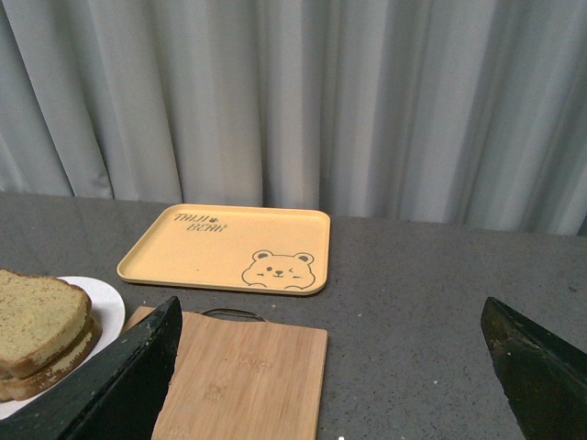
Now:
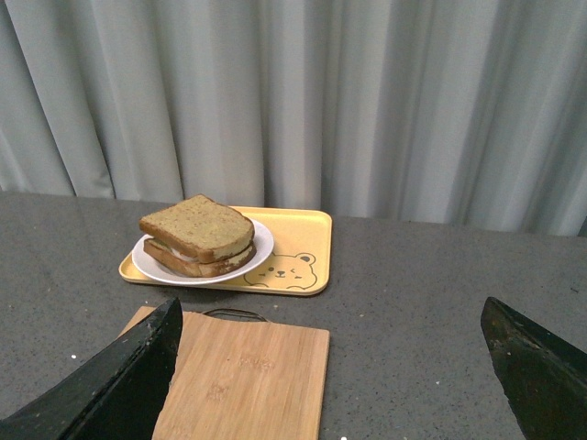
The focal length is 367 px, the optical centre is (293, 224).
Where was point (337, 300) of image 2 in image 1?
[335, 299]
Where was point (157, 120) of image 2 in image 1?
[155, 120]
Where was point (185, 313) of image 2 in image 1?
[184, 312]
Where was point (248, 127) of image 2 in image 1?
[246, 127]
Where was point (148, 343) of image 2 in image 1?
on the gripper
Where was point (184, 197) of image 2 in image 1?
[183, 197]
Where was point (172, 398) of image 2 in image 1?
[170, 398]
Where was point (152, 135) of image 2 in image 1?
[150, 135]
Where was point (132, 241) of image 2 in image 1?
[130, 241]
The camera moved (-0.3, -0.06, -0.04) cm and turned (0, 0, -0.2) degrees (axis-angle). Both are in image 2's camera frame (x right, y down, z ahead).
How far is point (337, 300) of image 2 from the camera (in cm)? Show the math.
Same point in image 1: (335, 299)
Lens distortion: small
With the camera's turn undone = (335, 299) rotated by (0, 0, 0.2) degrees = (335, 299)
Parallax in x = 335 - 337 = -2 px, too small to triangulate
Depth by eye ≈ 50.1 cm
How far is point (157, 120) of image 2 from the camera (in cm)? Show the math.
Same point in image 1: (155, 120)
Lens distortion: small
With the camera's turn undone = (155, 120) rotated by (0, 0, 0.2) degrees = (155, 120)
Parallax in x = 155 - 157 = -2 px, too small to triangulate
Depth by eye ≈ 64.8 cm
